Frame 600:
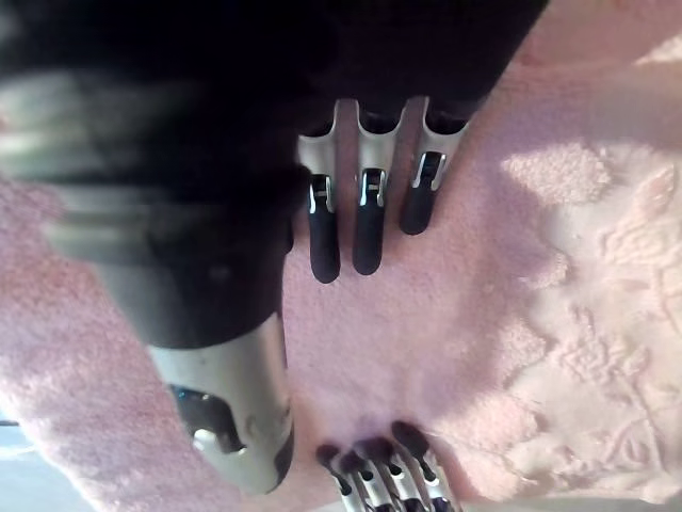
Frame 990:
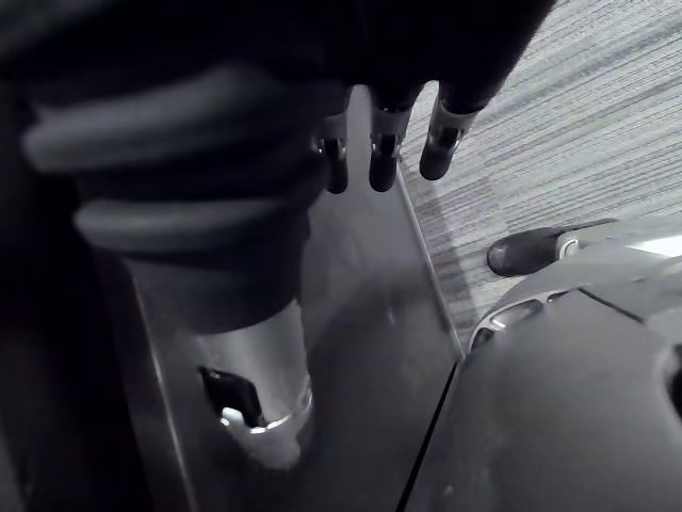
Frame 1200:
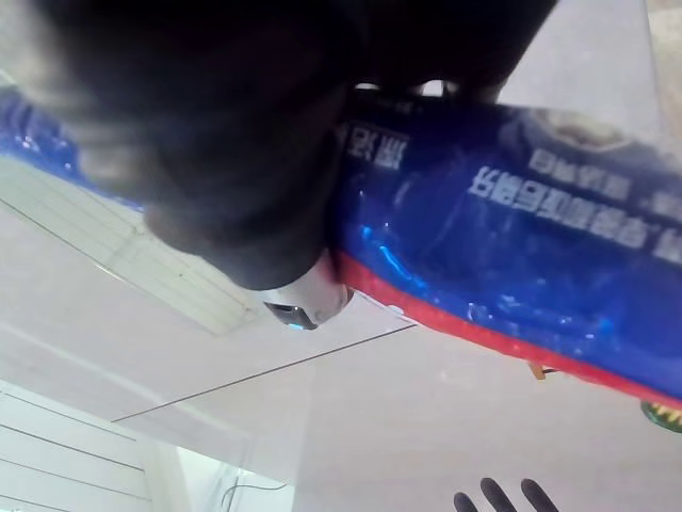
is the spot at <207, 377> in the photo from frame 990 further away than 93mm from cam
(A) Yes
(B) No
B

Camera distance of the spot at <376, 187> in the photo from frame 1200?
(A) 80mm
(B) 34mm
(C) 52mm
A

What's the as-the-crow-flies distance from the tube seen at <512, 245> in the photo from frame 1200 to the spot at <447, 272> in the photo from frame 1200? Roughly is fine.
14mm.

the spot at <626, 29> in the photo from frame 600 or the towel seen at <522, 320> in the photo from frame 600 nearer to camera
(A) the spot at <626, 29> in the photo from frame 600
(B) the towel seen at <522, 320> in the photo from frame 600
A

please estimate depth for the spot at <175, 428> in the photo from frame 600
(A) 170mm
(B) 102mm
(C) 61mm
A

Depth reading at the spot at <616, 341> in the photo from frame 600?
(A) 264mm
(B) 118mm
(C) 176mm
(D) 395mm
C

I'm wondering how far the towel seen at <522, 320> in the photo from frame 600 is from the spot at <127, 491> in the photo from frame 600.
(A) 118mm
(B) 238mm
B

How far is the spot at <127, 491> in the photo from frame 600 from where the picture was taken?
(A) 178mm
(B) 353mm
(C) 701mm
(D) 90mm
A

